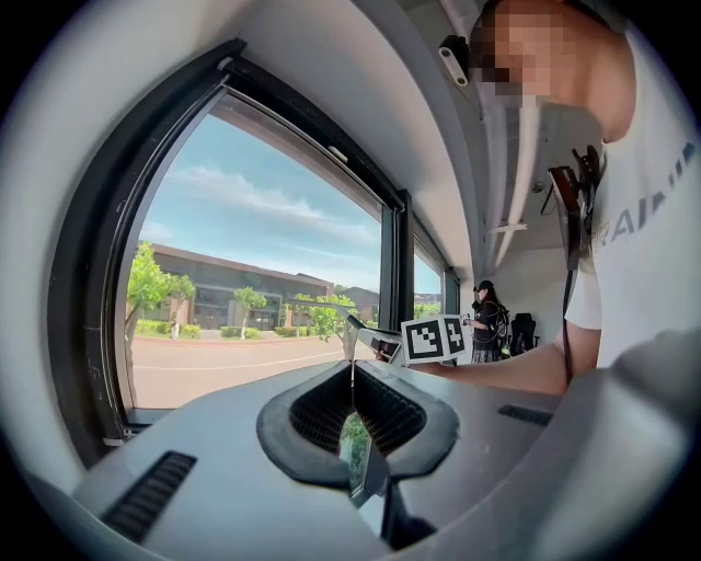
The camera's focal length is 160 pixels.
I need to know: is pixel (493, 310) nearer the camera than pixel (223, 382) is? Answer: No.
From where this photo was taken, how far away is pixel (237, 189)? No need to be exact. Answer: 32cm.
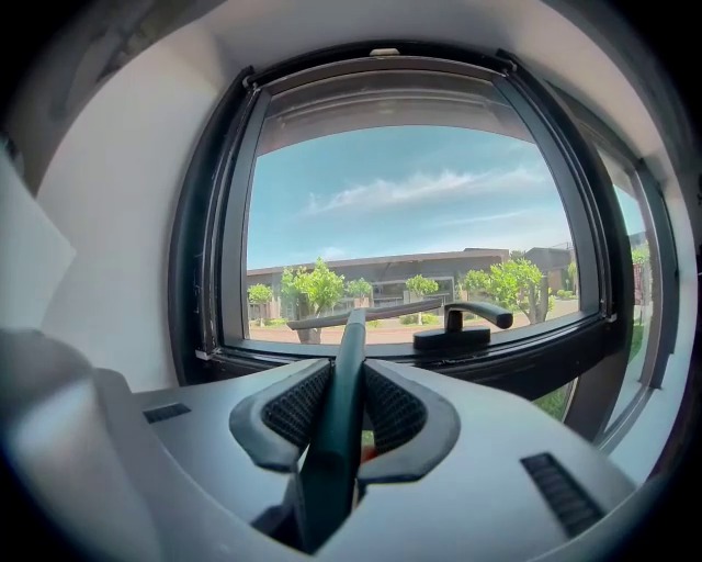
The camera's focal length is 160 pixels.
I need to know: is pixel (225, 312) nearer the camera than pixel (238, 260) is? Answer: Yes.
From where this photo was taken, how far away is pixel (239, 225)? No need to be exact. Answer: 31cm.
